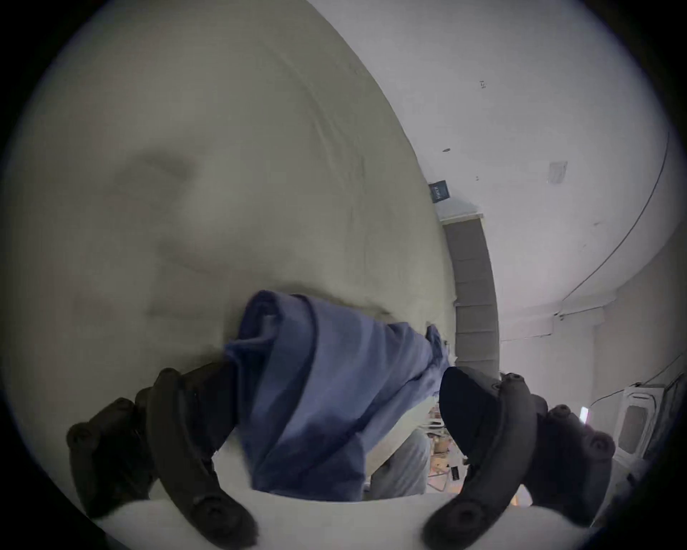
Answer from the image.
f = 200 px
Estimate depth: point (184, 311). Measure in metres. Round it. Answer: 0.07 m.
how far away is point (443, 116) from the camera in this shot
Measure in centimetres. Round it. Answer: 70 cm.
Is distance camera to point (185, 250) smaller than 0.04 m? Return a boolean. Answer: False
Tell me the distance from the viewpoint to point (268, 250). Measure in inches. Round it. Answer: 5 in.
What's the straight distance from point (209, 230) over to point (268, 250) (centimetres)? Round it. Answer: 4 cm.
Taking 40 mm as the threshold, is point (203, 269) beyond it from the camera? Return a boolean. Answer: True
